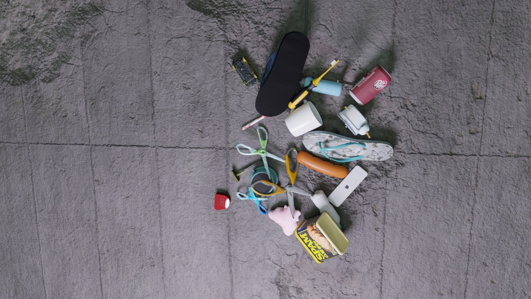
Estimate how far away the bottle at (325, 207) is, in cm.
119.3
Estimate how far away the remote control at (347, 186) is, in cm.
118.6
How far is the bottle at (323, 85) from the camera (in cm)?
113.2
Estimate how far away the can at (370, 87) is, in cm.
109.4
